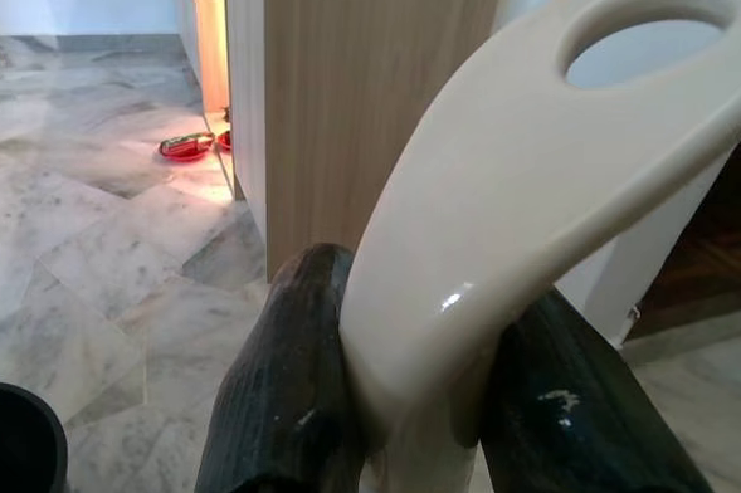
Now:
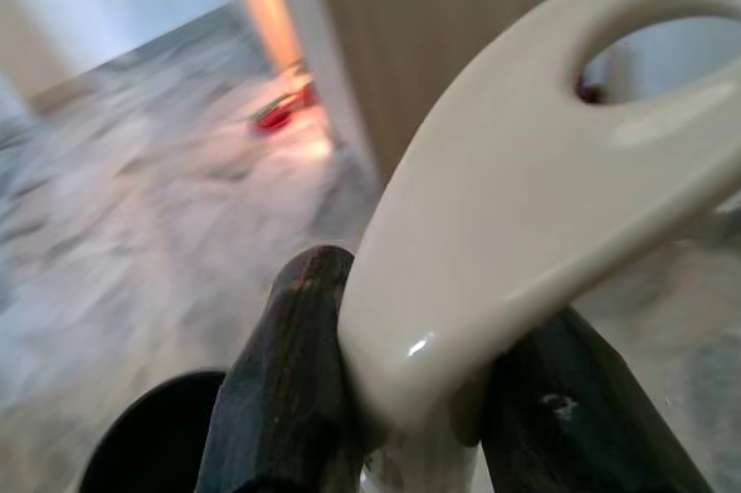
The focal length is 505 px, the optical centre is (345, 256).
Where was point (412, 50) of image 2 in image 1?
[335, 131]
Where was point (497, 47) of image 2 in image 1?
moved
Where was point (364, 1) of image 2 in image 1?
[304, 70]
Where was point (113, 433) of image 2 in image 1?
out of view
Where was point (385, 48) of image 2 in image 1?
[311, 120]
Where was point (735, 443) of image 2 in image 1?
out of view
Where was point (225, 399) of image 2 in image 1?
on the gripper
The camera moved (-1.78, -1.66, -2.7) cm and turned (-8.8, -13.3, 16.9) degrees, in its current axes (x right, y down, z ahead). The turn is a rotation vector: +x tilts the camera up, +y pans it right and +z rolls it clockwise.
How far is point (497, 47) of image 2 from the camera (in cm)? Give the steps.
Same point in image 1: it moved, so can't triangulate
Depth by eye ~ 6.9 cm
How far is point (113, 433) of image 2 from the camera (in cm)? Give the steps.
Same point in image 1: out of view, so can't triangulate
Depth by eye ~ 68.4 cm
